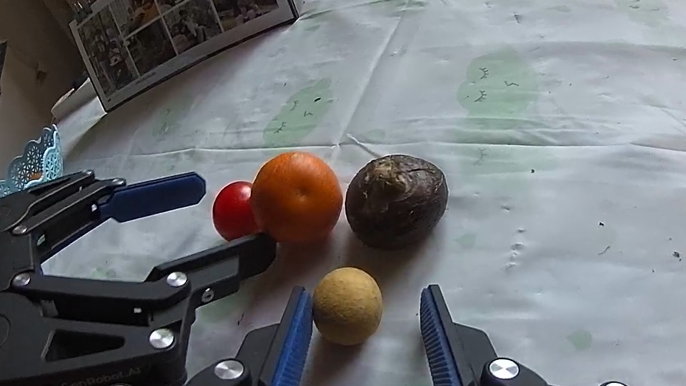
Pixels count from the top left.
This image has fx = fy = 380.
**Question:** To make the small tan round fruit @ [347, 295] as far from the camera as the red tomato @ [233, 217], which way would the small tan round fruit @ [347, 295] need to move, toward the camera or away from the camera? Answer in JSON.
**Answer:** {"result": "away from the camera"}

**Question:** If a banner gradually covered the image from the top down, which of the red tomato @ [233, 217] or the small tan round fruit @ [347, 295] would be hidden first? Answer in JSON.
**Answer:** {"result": "the red tomato"}

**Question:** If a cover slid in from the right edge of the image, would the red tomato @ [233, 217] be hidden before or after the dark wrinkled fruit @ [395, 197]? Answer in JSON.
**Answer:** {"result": "after"}

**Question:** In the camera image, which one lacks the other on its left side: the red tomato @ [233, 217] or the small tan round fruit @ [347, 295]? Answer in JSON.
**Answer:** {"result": "the red tomato"}

